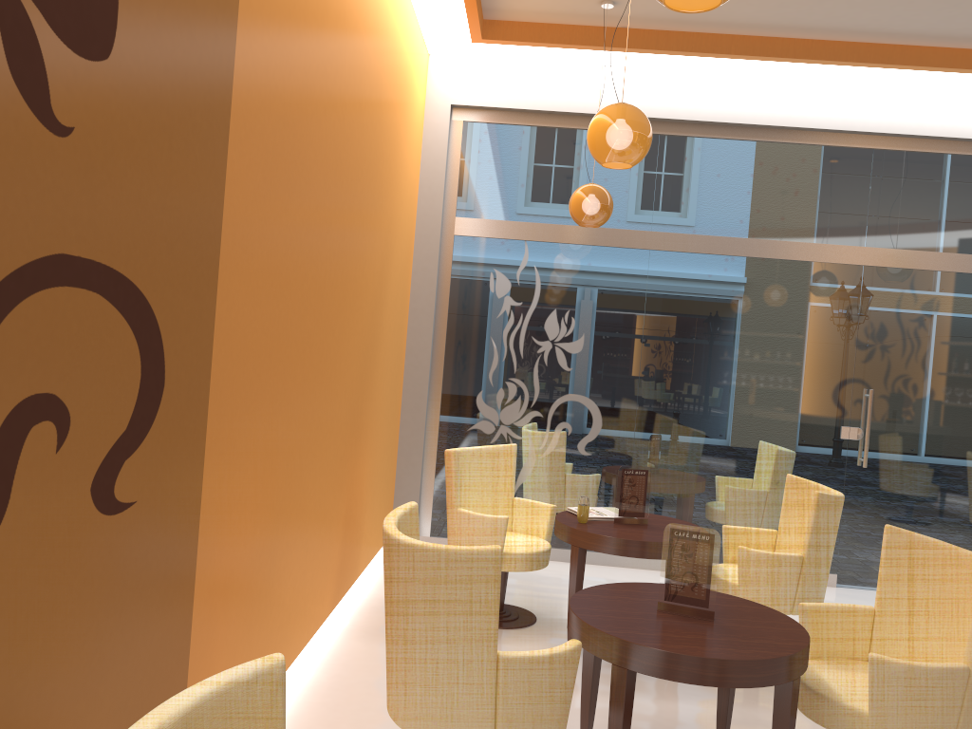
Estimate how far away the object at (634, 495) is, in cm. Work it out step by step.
Opposite edges: (633, 468), (631, 524)
Physical size ≈ 31.9 cm
Apparent size = sqrt((633 - 631)^2 + (524 - 468)^2) = 56 px
Focal length ≈ 840 px
Distance from the camera = focal length * physical size / apparent size = 840 * 31.9 / 56 = 478.5 cm
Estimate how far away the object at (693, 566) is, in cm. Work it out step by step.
Opposite edges: (693, 525), (685, 614)
Physical size ≈ 33.3 cm
Apparent size = sqrt((693 - 685)^2 + (614 - 525)^2) = 89 px
Distance from the camera = focal length * physical size / apparent size = 840 * 33.3 / 89 = 314.3 cm
